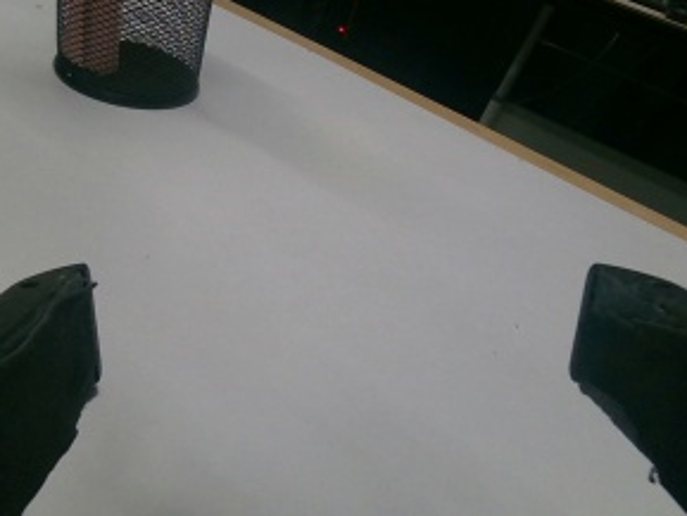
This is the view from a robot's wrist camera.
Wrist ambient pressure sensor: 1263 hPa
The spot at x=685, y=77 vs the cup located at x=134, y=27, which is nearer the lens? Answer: The cup located at x=134, y=27.
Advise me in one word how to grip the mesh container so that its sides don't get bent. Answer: Gently
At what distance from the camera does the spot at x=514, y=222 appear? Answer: Approx. 12.4 inches.
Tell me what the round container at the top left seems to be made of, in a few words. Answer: Dark metal mesh
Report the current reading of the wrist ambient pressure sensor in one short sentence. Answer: The wrist ambient pressure sensor reads 1263 hPa.
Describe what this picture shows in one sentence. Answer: Two dark gripper fingers reach over a mostly bare white tabletop, with a dark mesh container holding a reddish-brown item near the top left and a dark area beyond the table's edge.
